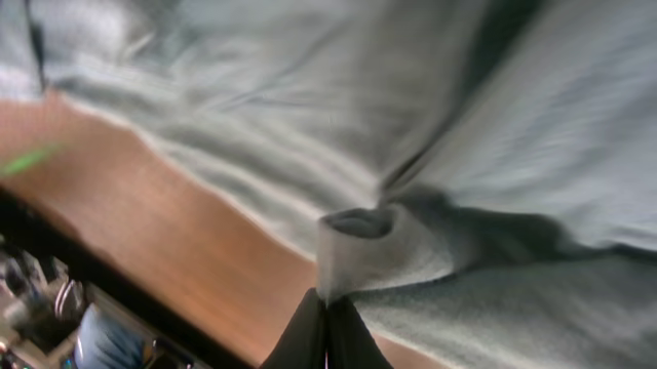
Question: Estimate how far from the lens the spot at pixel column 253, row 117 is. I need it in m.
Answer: 0.130 m

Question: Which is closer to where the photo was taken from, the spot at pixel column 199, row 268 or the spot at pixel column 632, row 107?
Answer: The spot at pixel column 632, row 107

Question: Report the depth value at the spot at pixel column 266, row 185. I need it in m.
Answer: 0.147 m

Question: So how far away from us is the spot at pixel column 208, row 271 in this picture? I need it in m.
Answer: 0.231 m

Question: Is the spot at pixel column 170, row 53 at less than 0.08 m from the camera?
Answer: No

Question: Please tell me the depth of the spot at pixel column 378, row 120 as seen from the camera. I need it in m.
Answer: 0.111 m

